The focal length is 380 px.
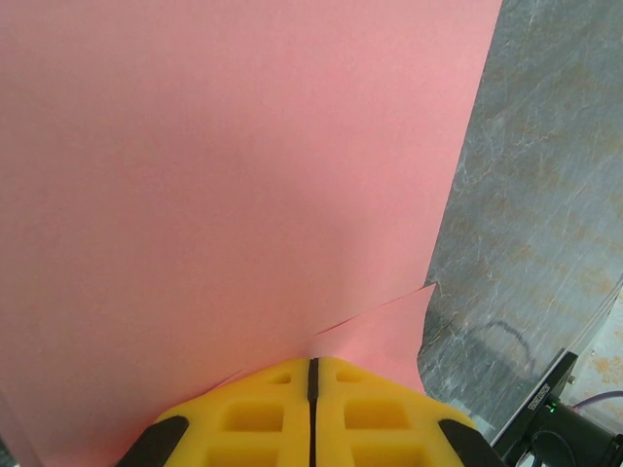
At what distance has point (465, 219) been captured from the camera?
0.400 ft

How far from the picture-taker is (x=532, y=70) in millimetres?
114

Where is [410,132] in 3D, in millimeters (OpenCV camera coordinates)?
(22, -22, 82)

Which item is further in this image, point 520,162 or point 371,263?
point 520,162

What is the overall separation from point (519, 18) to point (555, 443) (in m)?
0.420

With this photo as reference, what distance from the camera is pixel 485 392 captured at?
236mm

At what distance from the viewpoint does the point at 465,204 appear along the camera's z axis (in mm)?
118

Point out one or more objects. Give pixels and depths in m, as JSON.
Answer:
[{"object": "paper", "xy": [243, 176], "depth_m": 0.058}]

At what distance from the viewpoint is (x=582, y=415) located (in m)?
0.386

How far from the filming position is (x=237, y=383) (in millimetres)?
76

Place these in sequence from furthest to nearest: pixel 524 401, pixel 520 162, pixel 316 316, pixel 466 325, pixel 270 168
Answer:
pixel 524 401 → pixel 466 325 → pixel 520 162 → pixel 316 316 → pixel 270 168

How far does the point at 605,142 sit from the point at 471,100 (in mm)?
158

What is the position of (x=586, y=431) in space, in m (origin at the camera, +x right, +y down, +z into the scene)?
(0.270, 0.191, 0.367)

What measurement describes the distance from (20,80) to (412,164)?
0.071 meters

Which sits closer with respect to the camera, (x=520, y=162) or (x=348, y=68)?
(x=348, y=68)

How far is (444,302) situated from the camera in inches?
5.39

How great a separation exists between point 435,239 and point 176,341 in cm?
7.9

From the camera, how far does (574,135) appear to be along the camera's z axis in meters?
0.163
